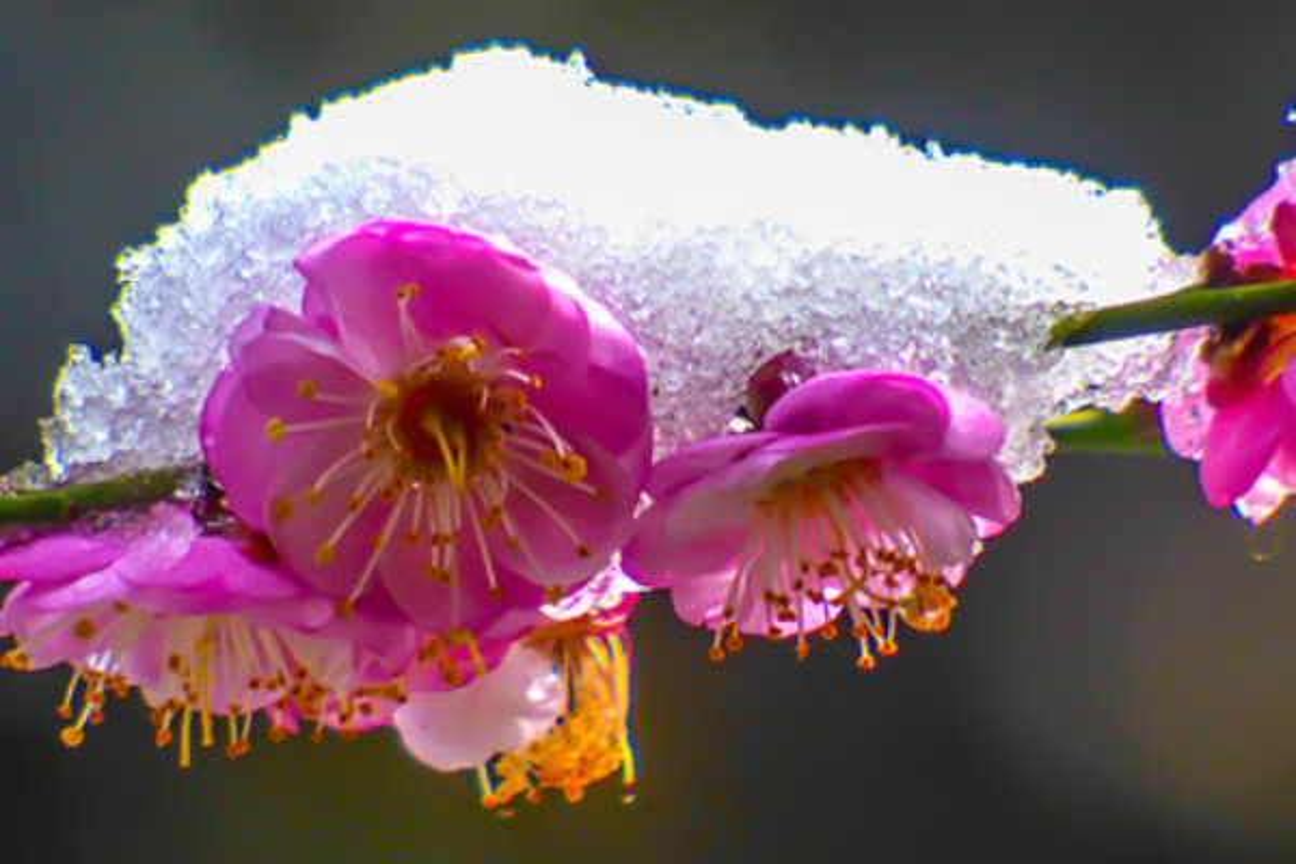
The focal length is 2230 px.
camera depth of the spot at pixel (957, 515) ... 4.8 inches
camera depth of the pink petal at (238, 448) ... 4.6 inches
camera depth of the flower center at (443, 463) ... 4.8 inches
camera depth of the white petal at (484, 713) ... 5.6 inches
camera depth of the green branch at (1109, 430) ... 5.2 inches
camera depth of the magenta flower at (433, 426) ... 4.7 inches
